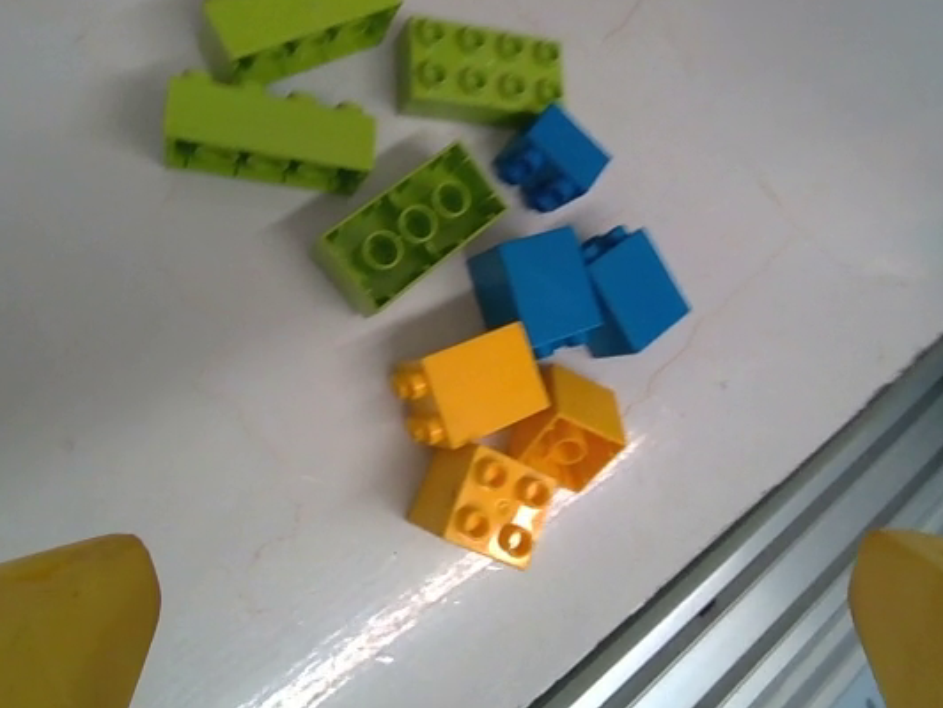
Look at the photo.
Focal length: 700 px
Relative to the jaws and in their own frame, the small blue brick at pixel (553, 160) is 2.0 centimetres to the right, 1.0 centimetres up and 18.5 centimetres forward.
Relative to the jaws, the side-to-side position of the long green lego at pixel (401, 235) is 3.3 centimetres to the left.
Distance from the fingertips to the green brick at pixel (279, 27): 19.0 centimetres.
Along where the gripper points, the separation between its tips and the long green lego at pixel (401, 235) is 15.6 centimetres.
